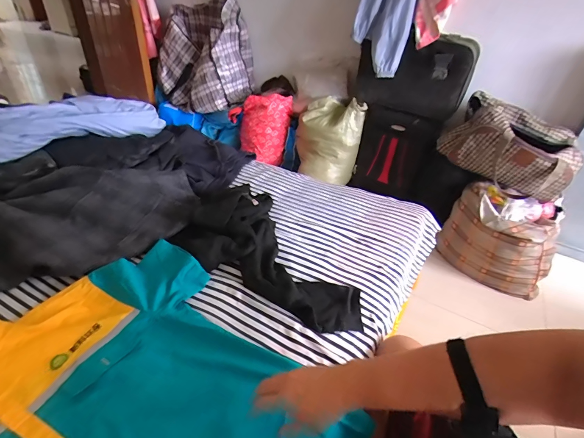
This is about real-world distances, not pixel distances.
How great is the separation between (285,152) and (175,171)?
1.017 metres

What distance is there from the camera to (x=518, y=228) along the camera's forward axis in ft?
4.055

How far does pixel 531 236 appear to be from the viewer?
1.232 metres

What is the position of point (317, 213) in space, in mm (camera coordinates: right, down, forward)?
(74, -16, 949)

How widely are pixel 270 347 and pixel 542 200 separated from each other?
4.450 feet

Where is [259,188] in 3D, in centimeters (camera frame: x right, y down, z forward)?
(-10.5, -9.8, 102.5)

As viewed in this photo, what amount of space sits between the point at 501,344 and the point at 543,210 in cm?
126.3

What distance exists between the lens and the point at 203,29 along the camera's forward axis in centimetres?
199.1

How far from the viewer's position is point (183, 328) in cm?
59.7

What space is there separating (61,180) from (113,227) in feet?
0.687

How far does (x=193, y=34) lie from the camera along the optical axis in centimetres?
205.1

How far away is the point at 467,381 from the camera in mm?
377

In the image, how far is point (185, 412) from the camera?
509mm

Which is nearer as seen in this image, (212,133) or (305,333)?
(305,333)

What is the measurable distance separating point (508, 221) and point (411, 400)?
3.787 feet

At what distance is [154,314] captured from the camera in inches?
24.71

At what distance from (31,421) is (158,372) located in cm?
18.8

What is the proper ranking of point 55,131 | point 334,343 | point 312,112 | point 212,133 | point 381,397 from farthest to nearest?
point 212,133 → point 312,112 → point 55,131 → point 334,343 → point 381,397

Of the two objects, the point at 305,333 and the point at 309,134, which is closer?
the point at 305,333

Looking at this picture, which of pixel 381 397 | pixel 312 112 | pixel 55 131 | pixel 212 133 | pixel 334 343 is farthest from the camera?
pixel 212 133

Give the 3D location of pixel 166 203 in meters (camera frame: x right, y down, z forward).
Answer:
(-0.332, -0.042, 0.849)

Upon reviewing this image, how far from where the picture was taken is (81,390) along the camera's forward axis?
0.515 m

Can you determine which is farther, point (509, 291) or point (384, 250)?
point (509, 291)
